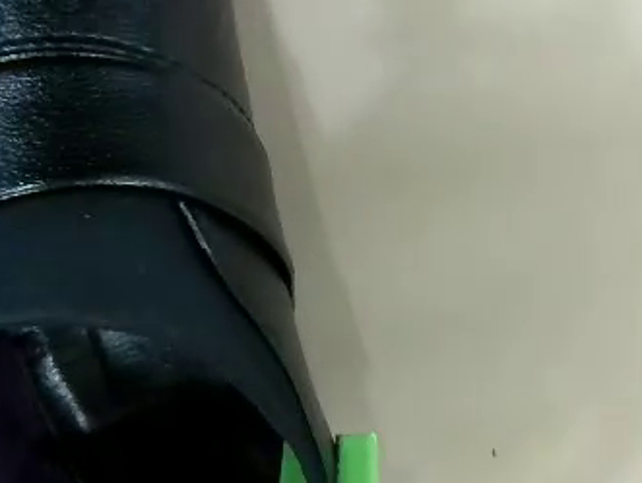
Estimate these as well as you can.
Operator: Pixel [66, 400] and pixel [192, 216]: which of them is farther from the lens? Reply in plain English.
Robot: From the camera's viewpoint, the farther of pixel [66, 400] and pixel [192, 216] is pixel [66, 400].
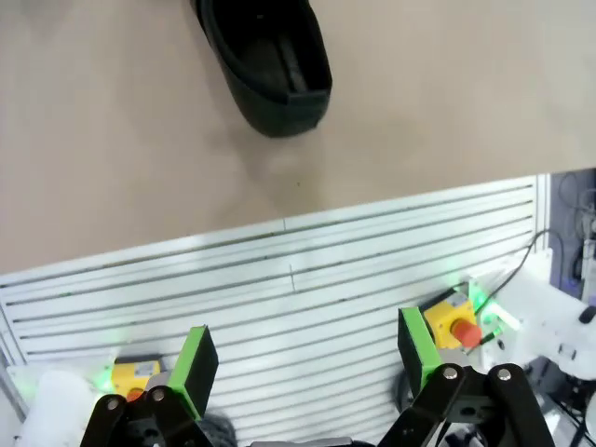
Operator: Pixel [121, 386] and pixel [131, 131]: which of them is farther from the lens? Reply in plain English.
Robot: From the camera's viewpoint, the farther of pixel [121, 386] and pixel [131, 131] is pixel [121, 386].
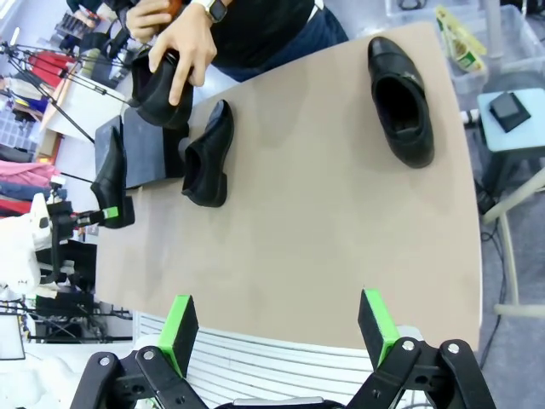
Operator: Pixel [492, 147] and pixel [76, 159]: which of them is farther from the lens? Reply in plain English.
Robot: From the camera's viewpoint, the farther of pixel [492, 147] and pixel [76, 159] is pixel [76, 159].
